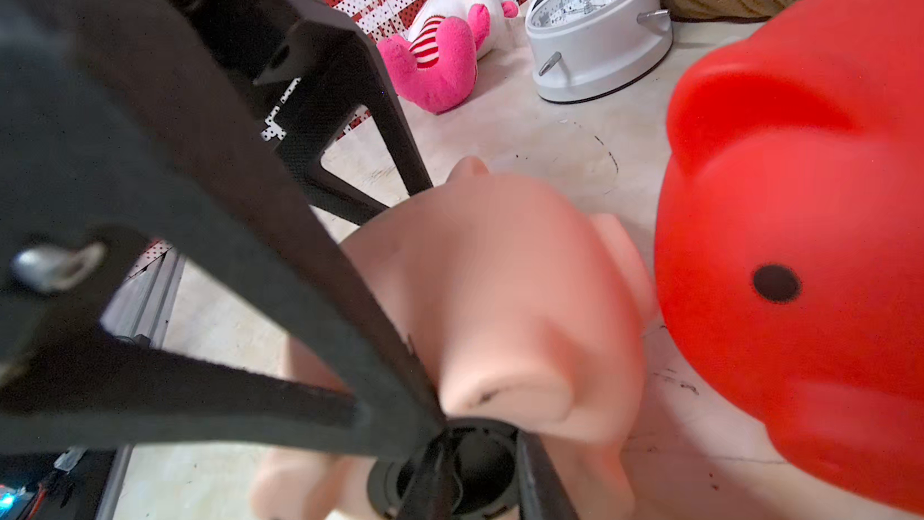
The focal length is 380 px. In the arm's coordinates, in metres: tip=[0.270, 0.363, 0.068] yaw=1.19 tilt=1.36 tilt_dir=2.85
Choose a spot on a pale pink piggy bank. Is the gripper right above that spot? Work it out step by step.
Pale pink piggy bank: at (508, 282)
Spot straight below the gripper: (482, 470)
Offset right in the picture ≈ 0.022 m
Offset up in the picture ≈ 0.021 m
Picture right, in the arm's axes = (cos(yaw), sin(yaw)) = (cos(1.19), sin(1.19)) = (0.372, 0.928)
Picture up, in the arm's axes = (-sin(yaw), cos(yaw)) = (-0.928, 0.372)
Move = offset right × picture right + offset up × picture up = 0.022 × (0.372, 0.928) + 0.021 × (-0.928, 0.372) = (-0.011, 0.028) m
New position = tip + move = (0.270, 0.363) + (-0.011, 0.028) = (0.259, 0.391) m
Length of the move = √((-0.011)² + 0.028²) = 0.030 m
Lined up (within 0.02 m)? 0.030 ≥ 0.02, so no
